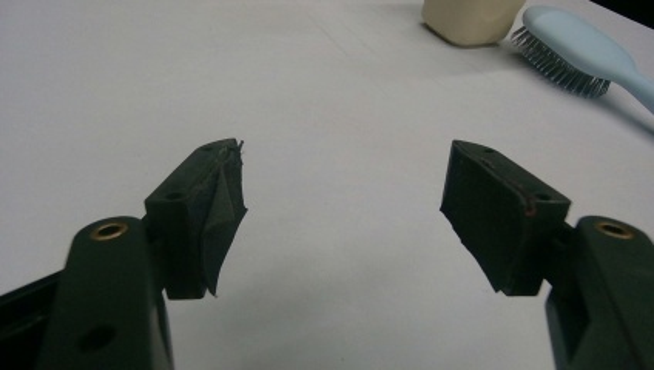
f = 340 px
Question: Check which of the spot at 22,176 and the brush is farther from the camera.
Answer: The brush

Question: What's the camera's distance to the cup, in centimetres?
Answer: About 33.4 centimeters

